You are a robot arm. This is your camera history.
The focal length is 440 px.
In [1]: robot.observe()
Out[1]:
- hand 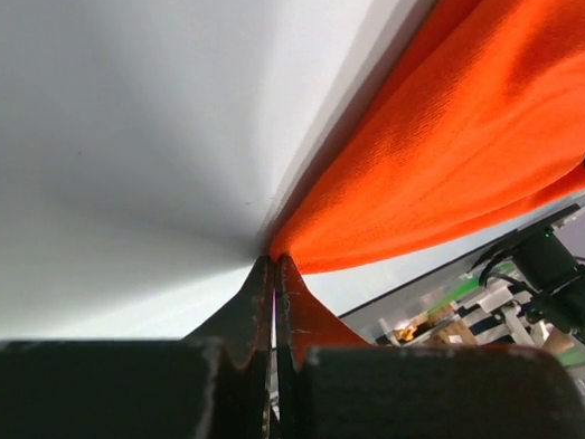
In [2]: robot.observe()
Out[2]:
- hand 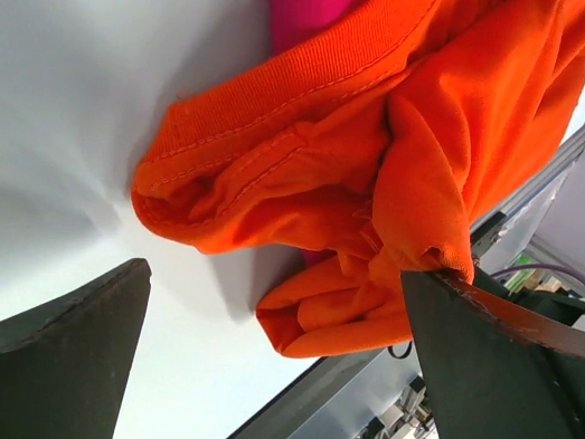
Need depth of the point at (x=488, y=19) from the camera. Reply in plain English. Estimated at 17.4 cm.
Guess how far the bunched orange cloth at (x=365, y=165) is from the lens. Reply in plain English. 15.8 cm, roughly.
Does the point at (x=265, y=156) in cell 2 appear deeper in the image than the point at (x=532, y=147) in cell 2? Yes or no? no
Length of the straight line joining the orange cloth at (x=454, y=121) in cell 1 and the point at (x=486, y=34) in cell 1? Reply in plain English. 2.9 cm
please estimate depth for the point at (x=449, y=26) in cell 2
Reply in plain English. 17.6 cm from the camera.
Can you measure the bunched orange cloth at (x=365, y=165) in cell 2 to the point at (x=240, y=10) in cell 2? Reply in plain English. Best guess: 6.7 cm.
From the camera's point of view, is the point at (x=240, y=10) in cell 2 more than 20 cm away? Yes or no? no
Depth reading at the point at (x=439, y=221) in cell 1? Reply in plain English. The point at (x=439, y=221) in cell 1 sits about 20.5 cm away.
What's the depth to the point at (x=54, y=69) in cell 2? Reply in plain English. 11.2 cm, roughly.
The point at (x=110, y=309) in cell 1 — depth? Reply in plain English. 12.3 cm or so.
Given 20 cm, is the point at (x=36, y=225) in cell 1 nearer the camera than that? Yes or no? yes
